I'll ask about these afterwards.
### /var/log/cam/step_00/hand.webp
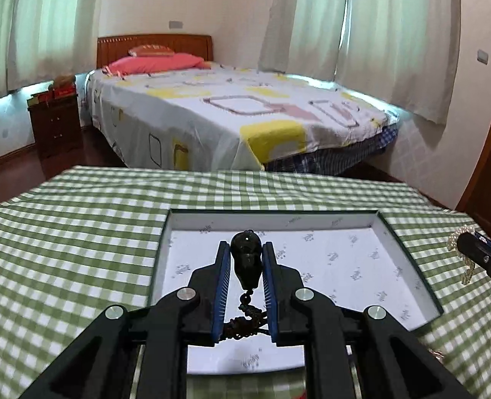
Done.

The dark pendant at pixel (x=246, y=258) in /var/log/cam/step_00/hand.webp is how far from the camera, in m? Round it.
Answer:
0.12 metres.
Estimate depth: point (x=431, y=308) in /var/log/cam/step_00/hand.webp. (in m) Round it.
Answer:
0.21 metres.
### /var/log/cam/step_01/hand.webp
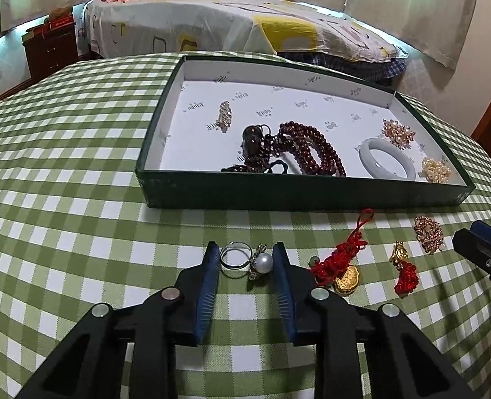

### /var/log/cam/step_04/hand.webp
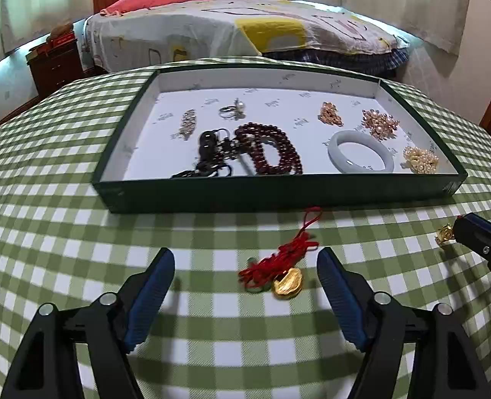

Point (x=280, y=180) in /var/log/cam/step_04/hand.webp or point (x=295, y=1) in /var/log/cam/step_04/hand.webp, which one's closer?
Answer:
Point (x=280, y=180) in /var/log/cam/step_04/hand.webp.
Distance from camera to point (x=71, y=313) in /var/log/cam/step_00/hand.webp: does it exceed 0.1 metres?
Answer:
Yes.
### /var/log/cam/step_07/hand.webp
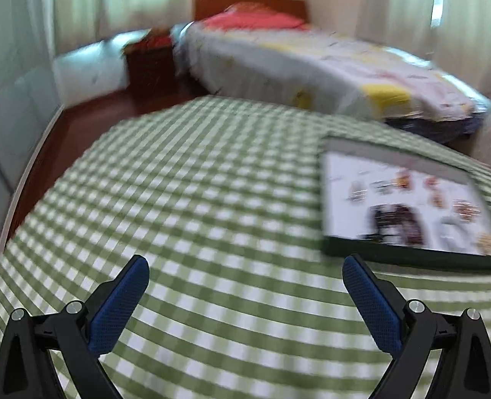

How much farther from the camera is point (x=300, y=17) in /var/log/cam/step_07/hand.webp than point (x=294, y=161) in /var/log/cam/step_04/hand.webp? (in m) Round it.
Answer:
1.92 metres.
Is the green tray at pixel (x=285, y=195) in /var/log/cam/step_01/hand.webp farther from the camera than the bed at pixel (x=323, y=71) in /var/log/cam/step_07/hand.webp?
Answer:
No.
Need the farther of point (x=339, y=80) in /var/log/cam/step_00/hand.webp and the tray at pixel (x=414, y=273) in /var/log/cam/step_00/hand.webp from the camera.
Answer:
Point (x=339, y=80) in /var/log/cam/step_00/hand.webp.
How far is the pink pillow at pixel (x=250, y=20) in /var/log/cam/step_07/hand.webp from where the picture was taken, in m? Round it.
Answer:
1.59 metres.
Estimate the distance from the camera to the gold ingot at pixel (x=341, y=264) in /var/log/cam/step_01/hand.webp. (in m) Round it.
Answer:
0.13 metres.
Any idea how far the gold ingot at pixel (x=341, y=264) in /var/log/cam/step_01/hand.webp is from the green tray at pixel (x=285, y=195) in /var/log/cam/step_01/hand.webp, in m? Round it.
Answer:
0.06 metres.
